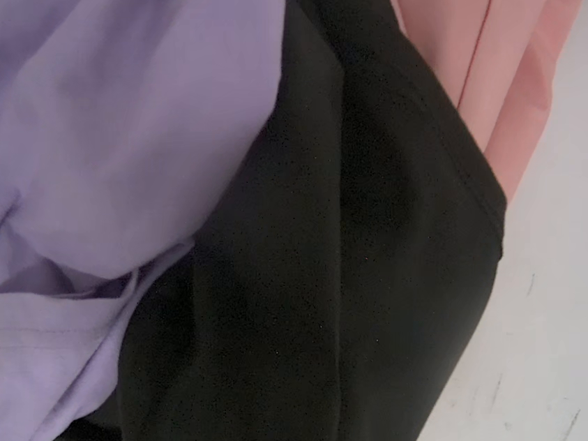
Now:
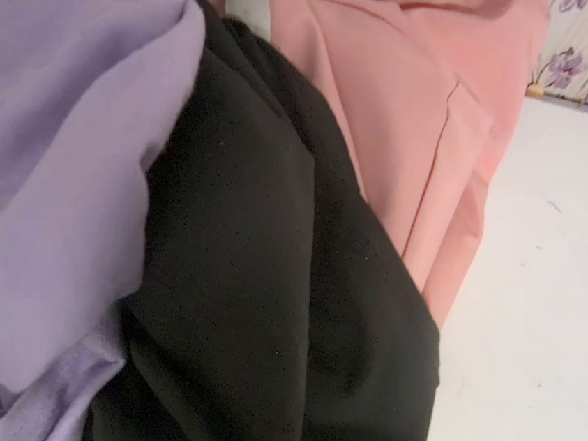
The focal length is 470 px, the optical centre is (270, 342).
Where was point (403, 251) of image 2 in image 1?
[458, 101]
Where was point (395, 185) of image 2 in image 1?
[443, 26]
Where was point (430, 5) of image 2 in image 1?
out of view
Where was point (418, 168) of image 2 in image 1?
[471, 12]
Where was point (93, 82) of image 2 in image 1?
out of view
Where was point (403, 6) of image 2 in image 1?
out of view
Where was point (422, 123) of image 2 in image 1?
out of view
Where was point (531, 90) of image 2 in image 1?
out of view
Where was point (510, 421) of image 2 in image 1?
out of view
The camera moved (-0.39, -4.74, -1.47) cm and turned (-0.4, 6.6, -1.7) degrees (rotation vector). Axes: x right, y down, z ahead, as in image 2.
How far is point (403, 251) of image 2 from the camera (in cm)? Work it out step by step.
Match in image 1: (458, 101)
Lens distortion: small, but non-square pixels can throw off triangulation
Estimated depth ≈ 20.2 cm
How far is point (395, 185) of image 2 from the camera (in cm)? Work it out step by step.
Match in image 1: (443, 26)
Lens distortion: small, but non-square pixels can throw off triangulation
Estimated depth ≈ 19.9 cm
